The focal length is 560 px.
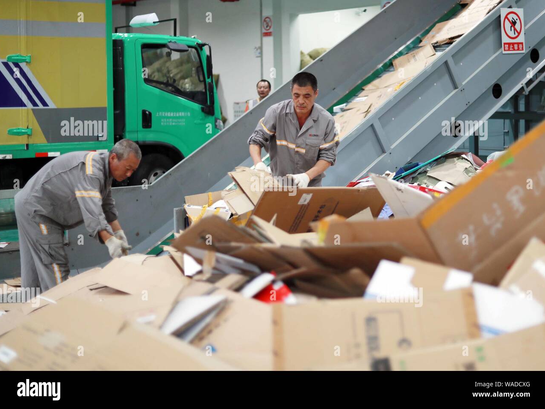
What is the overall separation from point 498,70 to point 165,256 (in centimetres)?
369

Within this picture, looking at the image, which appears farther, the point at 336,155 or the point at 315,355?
the point at 336,155

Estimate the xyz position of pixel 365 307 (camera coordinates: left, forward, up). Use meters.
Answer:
(-0.24, 1.43, -0.26)

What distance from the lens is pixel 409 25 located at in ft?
19.8

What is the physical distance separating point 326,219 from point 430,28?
4.94m

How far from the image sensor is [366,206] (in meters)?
3.06

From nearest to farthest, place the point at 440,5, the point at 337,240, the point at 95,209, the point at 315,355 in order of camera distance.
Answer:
the point at 315,355 → the point at 337,240 → the point at 95,209 → the point at 440,5

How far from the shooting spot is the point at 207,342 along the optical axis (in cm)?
154

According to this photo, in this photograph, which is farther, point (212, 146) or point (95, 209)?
point (212, 146)

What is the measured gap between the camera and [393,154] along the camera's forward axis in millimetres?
4623

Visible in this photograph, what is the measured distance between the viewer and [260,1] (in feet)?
38.6

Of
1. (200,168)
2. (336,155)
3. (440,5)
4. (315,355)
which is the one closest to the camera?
(315,355)

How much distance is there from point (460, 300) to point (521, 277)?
0.24m

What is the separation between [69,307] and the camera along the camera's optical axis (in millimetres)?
1777

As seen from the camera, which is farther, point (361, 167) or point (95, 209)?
point (361, 167)

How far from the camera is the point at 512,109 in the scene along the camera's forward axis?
7.50 m

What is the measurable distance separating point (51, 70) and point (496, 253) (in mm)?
5069

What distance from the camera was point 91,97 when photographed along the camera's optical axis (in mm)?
5789

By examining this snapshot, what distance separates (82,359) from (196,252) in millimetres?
565

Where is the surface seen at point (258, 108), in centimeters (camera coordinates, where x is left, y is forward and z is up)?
(13, 542, 94)

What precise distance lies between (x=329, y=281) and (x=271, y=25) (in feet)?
35.1

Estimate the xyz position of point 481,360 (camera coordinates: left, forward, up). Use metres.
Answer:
(-0.50, 1.33, -0.37)
